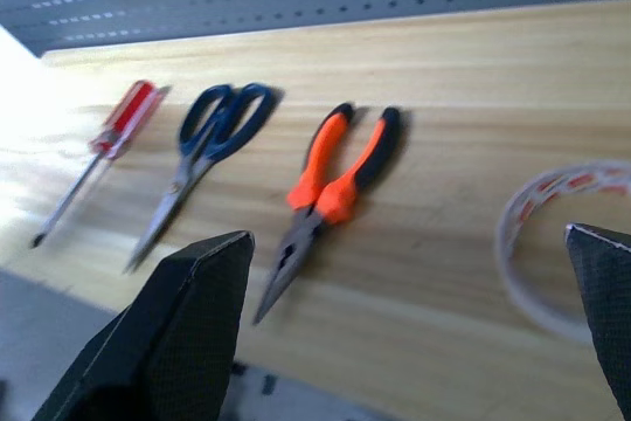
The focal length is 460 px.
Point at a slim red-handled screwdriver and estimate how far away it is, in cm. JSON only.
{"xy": [141, 99], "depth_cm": 46.2}
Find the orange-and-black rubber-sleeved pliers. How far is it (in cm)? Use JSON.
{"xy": [320, 204], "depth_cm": 27.8}
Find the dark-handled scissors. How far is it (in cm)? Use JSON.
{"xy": [214, 143], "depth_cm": 38.0}
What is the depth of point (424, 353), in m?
0.226
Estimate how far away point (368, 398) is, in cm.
22.4
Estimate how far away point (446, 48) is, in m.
0.347
